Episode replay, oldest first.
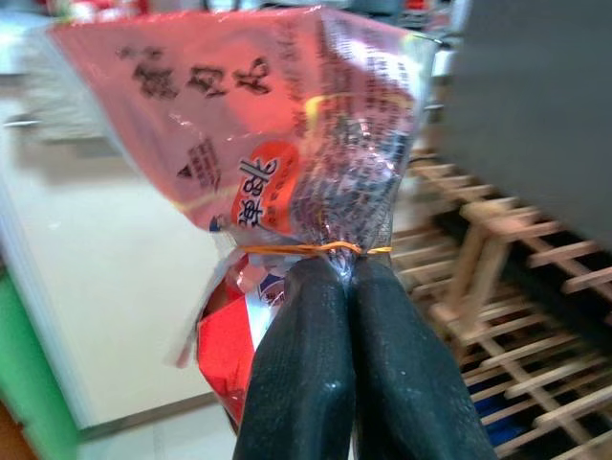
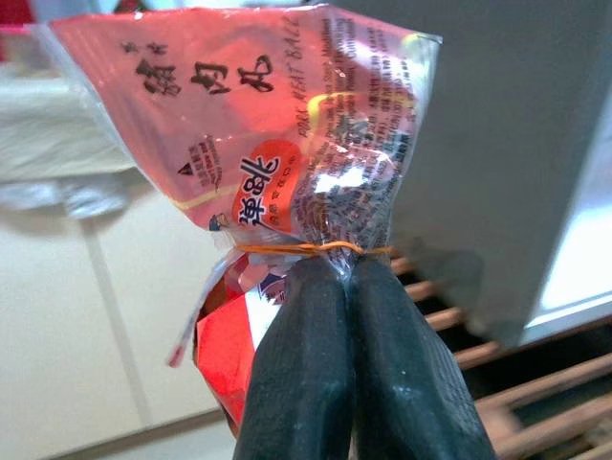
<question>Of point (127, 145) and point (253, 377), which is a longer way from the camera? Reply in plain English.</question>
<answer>Ranking point (127, 145) and point (253, 377) by depth, the farther comes out as point (127, 145).</answer>
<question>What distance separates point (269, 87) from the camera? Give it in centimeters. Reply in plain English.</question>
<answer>The z-distance from the camera to point (269, 87) is 9.3 cm.</answer>
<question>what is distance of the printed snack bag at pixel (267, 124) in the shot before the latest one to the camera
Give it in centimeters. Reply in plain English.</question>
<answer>Along the camera's viewing axis, the printed snack bag at pixel (267, 124) in the shot before the latest one is 10.0 cm out.</answer>
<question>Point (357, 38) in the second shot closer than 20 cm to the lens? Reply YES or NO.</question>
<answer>YES</answer>
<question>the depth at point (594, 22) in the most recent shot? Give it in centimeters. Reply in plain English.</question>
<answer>The depth of point (594, 22) in the most recent shot is 20.9 cm.</answer>
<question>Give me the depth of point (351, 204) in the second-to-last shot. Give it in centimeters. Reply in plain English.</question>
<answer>The camera sees point (351, 204) in the second-to-last shot at a depth of 9.7 cm.</answer>
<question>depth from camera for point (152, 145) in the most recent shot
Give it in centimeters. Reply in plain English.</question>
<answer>Point (152, 145) in the most recent shot is at a depth of 9.7 cm.</answer>
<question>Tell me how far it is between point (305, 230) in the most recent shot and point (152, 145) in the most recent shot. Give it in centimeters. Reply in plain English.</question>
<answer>The 3D distance between point (305, 230) in the most recent shot and point (152, 145) in the most recent shot comes to 4.4 cm.</answer>
